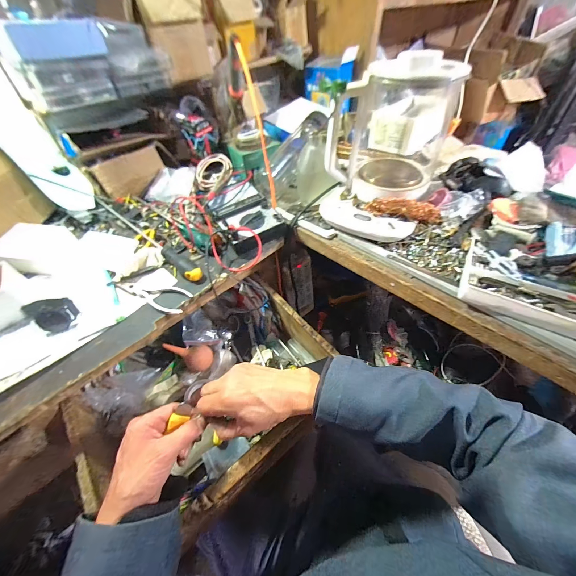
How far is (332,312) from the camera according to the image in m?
0.786

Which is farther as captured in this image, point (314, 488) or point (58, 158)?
point (58, 158)

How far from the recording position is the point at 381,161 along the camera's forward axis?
1.641 ft

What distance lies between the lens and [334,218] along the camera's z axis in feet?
1.507

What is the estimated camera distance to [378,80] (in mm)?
368

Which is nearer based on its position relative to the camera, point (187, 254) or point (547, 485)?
point (547, 485)

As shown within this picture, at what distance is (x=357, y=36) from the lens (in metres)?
0.763

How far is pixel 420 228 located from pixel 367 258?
100mm

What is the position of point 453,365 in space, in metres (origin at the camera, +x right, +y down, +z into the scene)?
(0.408, 0.191, 0.633)

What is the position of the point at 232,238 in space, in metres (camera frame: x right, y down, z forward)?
(-0.099, -0.089, 0.456)

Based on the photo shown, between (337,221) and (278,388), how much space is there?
0.297 m

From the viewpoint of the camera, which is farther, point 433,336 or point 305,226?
point 433,336

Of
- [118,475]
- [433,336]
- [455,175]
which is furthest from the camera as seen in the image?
[433,336]

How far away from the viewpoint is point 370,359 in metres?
0.714

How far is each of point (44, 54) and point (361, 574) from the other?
2.524 feet

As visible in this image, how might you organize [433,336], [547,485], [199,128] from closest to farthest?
[547,485], [199,128], [433,336]

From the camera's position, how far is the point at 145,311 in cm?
41.2

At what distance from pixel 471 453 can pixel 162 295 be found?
18.32 inches

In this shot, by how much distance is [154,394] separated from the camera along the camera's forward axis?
470 mm

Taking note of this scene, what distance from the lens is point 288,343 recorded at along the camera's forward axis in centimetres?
55.2

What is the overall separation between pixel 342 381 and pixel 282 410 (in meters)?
0.082

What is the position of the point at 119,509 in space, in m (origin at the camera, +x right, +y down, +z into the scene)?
(-0.170, 0.223, 0.258)

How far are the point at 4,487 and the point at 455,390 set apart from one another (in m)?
0.673
